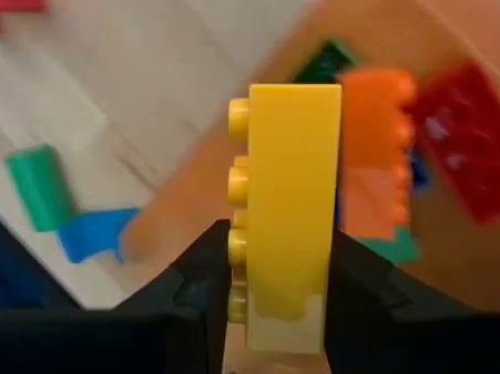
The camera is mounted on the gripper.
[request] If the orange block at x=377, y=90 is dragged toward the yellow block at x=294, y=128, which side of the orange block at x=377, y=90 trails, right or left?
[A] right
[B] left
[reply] A
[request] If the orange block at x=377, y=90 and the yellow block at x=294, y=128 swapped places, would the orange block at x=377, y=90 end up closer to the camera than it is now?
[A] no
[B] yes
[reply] B
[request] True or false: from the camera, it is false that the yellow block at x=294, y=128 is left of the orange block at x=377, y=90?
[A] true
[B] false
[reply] B
